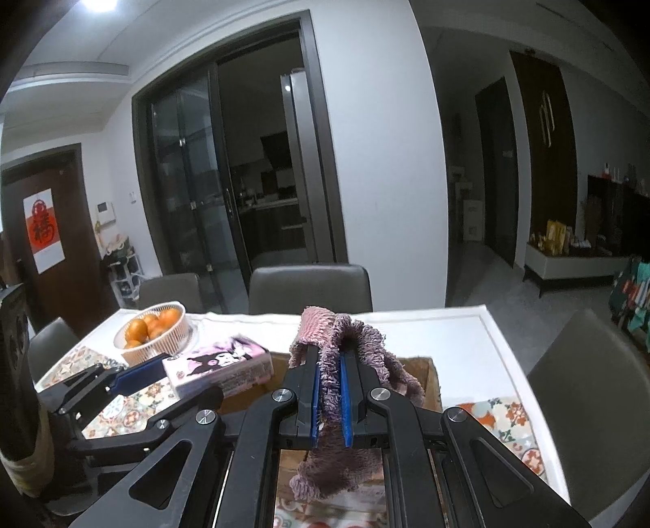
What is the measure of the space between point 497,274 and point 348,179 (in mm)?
1944

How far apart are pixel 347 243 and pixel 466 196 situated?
102.37 inches

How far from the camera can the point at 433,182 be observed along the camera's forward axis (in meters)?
1.172

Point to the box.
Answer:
[429, 380]

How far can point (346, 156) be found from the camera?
120.6 cm

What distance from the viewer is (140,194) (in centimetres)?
151.2

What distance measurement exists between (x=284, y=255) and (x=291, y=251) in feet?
0.457

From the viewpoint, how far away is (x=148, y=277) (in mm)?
1780

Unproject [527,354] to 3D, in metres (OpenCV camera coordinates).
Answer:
(1.274, 0.477, 1.178)

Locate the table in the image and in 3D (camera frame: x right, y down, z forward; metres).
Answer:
[455, 337], at (0.274, 0.125, 0.483)

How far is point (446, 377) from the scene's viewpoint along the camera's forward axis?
0.391 m

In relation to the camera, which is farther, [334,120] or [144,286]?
[334,120]

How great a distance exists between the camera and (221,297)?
192.8 centimetres

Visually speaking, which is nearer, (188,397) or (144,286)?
(188,397)

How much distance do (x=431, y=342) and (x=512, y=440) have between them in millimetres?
278

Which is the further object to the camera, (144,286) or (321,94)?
(321,94)

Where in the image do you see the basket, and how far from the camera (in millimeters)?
(157, 331), 554 millimeters

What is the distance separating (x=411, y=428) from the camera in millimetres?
59

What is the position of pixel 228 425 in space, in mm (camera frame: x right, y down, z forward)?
(-32, 47, 66)

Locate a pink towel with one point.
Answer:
(358, 345)

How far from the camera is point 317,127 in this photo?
1.168 m
